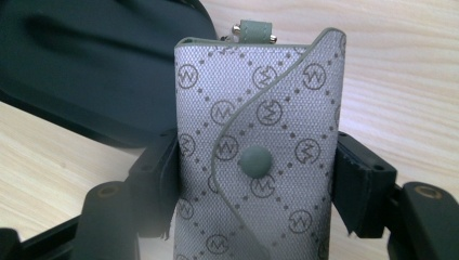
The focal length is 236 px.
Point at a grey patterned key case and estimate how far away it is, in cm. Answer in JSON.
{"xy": [260, 157], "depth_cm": 7.5}
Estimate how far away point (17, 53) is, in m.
0.26
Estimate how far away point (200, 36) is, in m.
0.22
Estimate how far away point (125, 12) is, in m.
0.24
